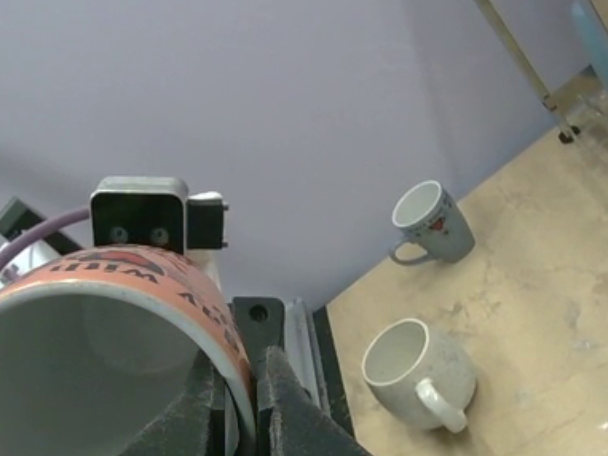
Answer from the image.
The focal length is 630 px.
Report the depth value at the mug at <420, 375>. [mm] 567mm.
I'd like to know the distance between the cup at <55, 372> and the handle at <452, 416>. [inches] 17.9in.
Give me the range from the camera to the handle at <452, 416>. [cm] 54.8cm.
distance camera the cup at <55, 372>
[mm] 166mm.
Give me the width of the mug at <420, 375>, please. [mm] 108mm.
